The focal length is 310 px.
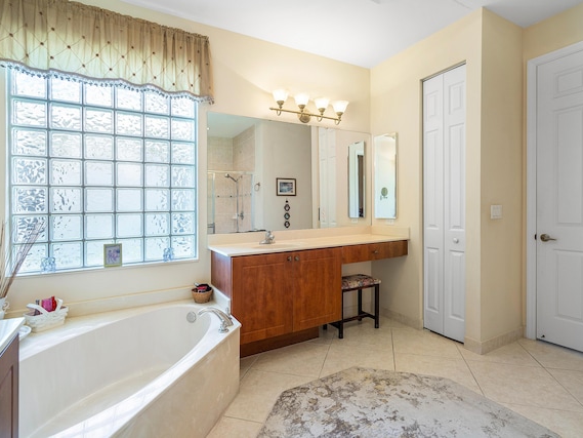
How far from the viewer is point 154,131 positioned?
2.41 metres

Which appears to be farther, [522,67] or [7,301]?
[522,67]

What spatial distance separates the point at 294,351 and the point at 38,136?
2339 millimetres

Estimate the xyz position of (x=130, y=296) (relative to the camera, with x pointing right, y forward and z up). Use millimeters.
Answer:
(-1164, 2262, -566)

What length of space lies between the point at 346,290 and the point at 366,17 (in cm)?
223

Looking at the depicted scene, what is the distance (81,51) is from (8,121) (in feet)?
2.06

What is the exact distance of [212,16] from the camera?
2.40m

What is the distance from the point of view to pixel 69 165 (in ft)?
6.96

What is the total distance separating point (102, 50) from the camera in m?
2.11

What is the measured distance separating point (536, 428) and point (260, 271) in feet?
5.72

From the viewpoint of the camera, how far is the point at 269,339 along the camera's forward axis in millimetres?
2471

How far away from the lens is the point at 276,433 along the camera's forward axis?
1559 millimetres

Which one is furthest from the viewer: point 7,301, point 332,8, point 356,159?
point 356,159

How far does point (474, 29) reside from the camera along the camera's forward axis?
2.32 meters

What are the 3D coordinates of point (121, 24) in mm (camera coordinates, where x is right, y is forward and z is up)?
(-1171, 2155, 1343)

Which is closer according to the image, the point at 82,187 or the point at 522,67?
the point at 82,187

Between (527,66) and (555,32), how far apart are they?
270 mm

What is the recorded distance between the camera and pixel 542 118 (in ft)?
8.05

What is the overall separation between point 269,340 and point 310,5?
2570 mm

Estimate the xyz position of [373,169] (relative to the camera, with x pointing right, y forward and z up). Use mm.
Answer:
(895, 3315, 534)

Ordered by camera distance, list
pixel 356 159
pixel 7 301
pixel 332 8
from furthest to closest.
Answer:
1. pixel 356 159
2. pixel 332 8
3. pixel 7 301

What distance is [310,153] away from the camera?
9.75 feet
